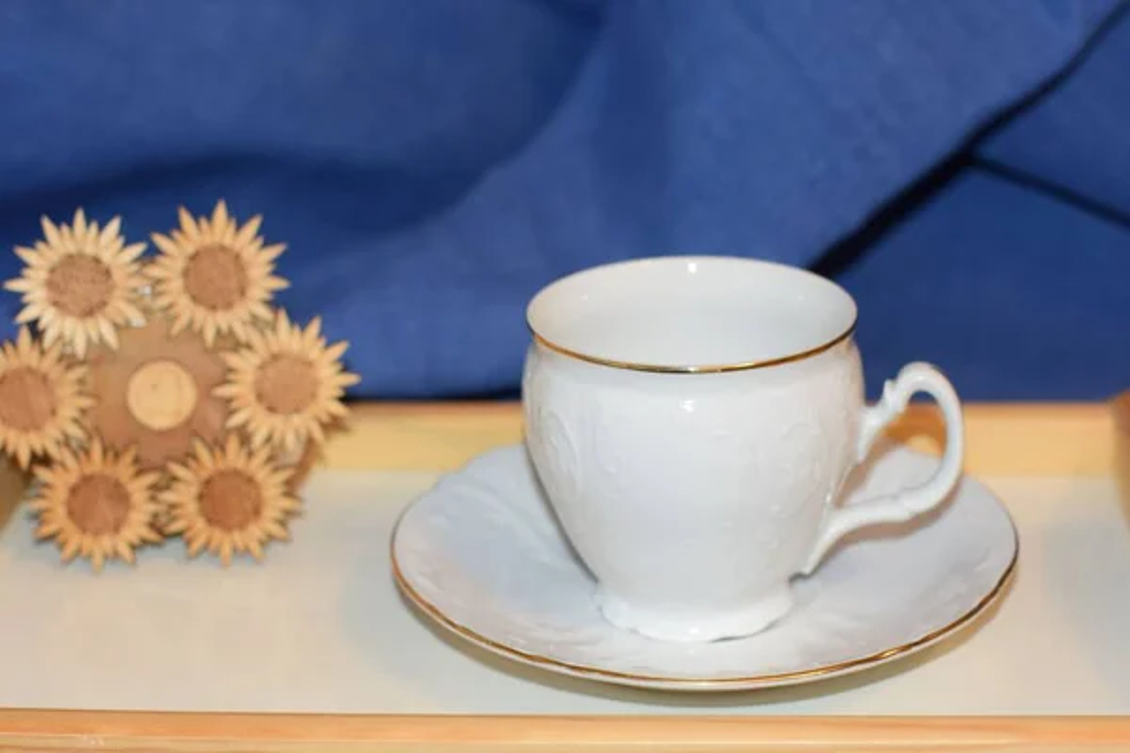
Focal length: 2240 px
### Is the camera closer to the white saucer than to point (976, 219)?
Yes

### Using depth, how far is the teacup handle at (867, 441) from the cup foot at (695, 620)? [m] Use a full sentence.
The cup foot at (695, 620) lies at a distance from the teacup handle at (867, 441) of about 0.060 m.

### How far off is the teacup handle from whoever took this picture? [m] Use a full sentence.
The teacup handle lies at roughly 0.540 m from the camera.

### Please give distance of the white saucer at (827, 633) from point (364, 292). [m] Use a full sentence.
The segment joining the white saucer at (827, 633) and point (364, 292) has a length of 0.213 m.

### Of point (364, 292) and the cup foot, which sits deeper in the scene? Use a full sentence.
For point (364, 292) versus the cup foot, the deeper object is point (364, 292).

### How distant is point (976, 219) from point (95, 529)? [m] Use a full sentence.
Taking depth into account, point (95, 529) and point (976, 219) are 0.297 m apart.

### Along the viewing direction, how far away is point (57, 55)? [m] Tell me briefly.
The photo places point (57, 55) at a depth of 0.639 m.

